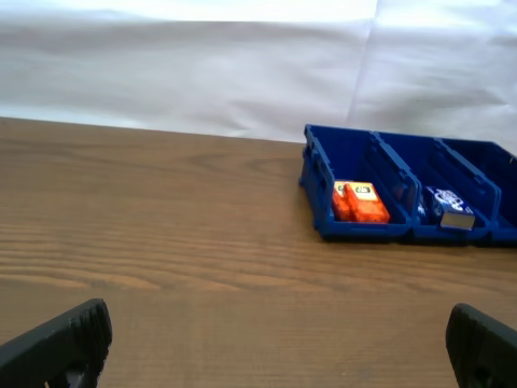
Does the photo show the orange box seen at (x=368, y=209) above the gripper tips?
yes

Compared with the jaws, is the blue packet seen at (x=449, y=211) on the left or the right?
right

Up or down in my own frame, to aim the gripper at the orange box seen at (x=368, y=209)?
down

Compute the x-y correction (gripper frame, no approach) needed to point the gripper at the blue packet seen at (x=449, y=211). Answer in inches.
right by 6.9 inches and down by 4.3 inches

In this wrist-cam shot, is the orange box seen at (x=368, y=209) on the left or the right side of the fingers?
right

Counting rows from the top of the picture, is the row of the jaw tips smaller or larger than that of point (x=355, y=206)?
larger

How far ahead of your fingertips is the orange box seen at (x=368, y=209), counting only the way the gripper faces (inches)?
about 10.8 inches

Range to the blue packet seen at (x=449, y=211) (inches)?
about 14.8 inches

